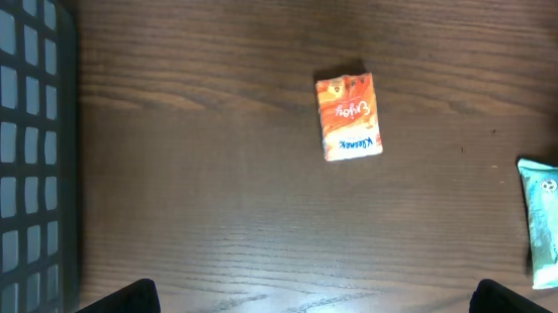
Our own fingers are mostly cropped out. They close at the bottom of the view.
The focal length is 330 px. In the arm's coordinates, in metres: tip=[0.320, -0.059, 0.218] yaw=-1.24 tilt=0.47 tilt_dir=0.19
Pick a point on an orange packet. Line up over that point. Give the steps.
Orange packet: at (346, 92)
Spot straight below the gripper: (296, 218)
Error right in the picture ≈ 0.042 m
Error up in the picture ≈ 0.117 m
Picture right, in the arm's axes = (cos(yaw), sin(yaw)) = (cos(-1.24), sin(-1.24)) = (0.325, -0.946)
Picture up, in the arm's axes = (-sin(yaw), cos(yaw)) = (0.946, 0.325)
Move = error right · picture right + error up · picture up = 0.042 · (0.325, -0.946) + 0.117 · (0.946, 0.325) = (0.124, -0.002) m
Goal = tip + move = (0.320, -0.059) + (0.124, -0.002) = (0.444, -0.061) m
Distance to move = √(0.124² + (-0.002)²) = 0.124 m
Lined up before moving (within 0.02 m)? 0.124 ≥ 0.02, so no
